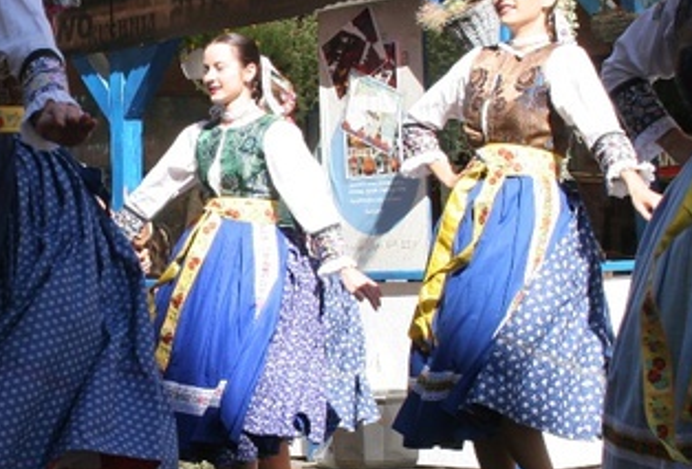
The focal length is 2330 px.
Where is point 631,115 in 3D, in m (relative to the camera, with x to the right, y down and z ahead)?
(0.70, -0.29, 5.77)

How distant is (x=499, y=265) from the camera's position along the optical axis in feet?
24.8

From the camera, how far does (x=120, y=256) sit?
17.2 feet

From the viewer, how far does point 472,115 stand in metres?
7.90

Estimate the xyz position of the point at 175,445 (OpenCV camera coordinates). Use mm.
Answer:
(-381, 472, 5192)

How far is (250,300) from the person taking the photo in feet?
28.3

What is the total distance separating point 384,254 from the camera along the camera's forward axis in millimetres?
15133

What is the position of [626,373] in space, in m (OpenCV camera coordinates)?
(0.62, 0.31, 5.24)

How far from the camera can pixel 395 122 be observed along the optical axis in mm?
15135

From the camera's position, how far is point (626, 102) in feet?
18.8

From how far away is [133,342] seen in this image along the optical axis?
16.9ft

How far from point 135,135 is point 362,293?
30.1 ft

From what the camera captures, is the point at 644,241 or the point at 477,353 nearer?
the point at 644,241

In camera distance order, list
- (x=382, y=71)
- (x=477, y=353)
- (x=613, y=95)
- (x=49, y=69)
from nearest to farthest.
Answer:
1. (x=49, y=69)
2. (x=613, y=95)
3. (x=477, y=353)
4. (x=382, y=71)

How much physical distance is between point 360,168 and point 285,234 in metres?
6.35

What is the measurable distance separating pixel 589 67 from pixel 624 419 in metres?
2.67

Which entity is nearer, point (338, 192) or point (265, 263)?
point (265, 263)

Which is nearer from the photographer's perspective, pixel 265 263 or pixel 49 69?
pixel 49 69

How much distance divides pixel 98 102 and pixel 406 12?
374 centimetres

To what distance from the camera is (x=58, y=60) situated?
4977mm

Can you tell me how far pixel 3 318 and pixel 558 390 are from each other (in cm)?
280

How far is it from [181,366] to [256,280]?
1.39 feet

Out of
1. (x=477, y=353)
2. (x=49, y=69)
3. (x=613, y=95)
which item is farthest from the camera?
(x=477, y=353)
